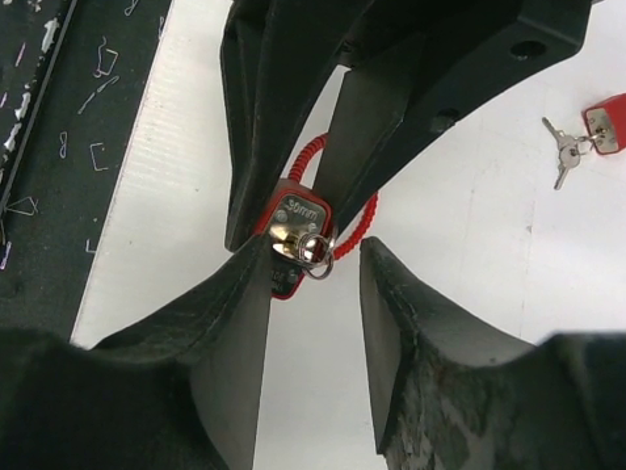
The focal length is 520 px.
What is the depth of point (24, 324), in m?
0.223
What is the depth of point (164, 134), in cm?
24.2
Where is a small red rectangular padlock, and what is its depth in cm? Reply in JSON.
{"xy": [614, 120], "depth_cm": 33.2}
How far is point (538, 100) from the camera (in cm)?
33.6
